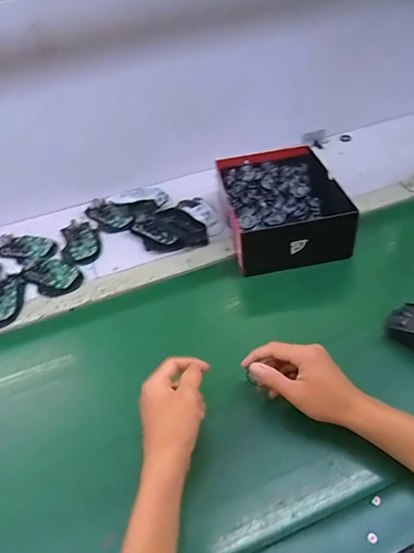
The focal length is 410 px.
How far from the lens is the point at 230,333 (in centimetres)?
60.5

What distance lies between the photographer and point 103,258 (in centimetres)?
72.6

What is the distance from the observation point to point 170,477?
381mm

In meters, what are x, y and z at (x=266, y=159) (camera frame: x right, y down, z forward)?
(0.115, -0.225, 0.789)

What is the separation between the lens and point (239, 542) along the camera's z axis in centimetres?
40.5

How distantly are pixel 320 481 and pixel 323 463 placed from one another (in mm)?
20

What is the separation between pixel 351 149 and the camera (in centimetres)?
90.0

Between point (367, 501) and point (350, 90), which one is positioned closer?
point (367, 501)

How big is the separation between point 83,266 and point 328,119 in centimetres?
93.5

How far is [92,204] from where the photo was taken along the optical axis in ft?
2.77

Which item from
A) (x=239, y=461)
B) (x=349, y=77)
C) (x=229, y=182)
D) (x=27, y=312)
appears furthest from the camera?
(x=349, y=77)

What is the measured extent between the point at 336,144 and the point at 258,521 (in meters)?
0.79

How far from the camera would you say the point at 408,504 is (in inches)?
16.09

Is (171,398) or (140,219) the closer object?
(171,398)

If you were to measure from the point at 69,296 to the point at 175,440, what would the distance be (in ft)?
1.16

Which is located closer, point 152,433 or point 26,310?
point 152,433

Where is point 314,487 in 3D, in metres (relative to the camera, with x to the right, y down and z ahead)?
(0.114, 0.223, 0.436)

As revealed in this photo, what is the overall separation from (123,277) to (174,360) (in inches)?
10.57

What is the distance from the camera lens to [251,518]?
42.1 centimetres

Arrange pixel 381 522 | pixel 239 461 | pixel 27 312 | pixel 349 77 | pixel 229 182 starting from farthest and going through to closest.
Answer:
pixel 349 77, pixel 229 182, pixel 27 312, pixel 239 461, pixel 381 522

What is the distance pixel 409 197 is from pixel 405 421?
0.51 meters

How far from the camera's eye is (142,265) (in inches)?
27.78

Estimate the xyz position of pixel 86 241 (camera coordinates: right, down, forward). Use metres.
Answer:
(-0.224, -0.064, 0.768)
